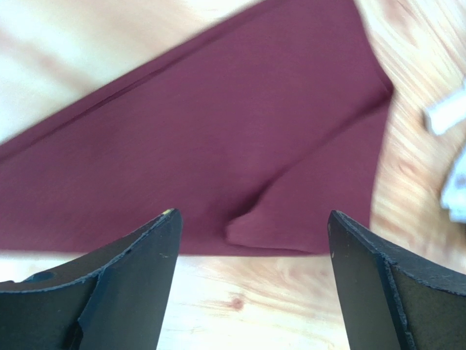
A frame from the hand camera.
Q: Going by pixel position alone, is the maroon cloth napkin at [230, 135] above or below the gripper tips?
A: above
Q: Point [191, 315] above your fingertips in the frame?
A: no
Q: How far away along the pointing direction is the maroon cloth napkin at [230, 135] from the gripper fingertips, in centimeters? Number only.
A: 14.6
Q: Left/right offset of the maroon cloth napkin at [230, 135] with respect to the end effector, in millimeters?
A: 25 to the left
